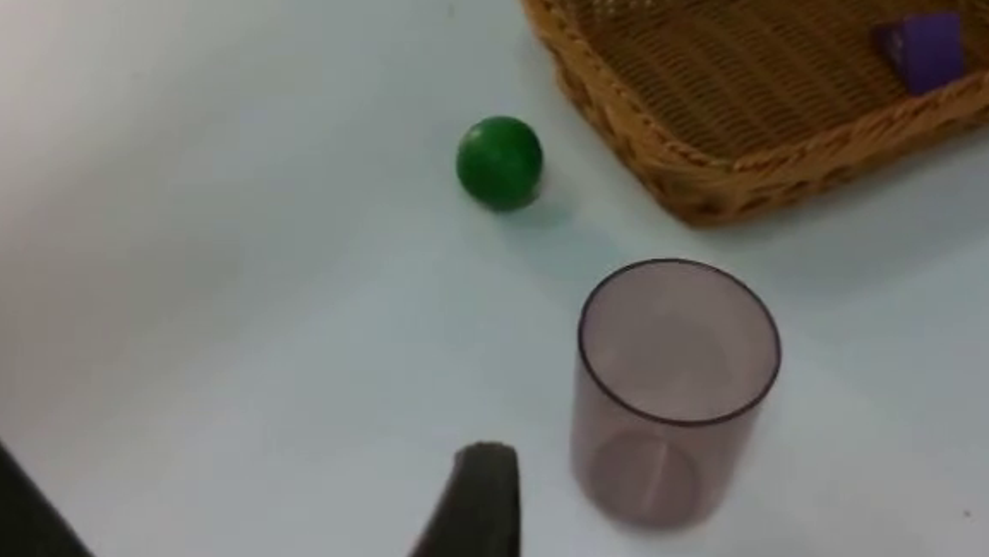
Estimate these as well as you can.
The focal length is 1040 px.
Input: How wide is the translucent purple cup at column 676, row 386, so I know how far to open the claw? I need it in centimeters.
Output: 6.3 centimeters wide.
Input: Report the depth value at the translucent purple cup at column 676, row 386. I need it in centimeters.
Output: Estimated at 41.3 centimeters.
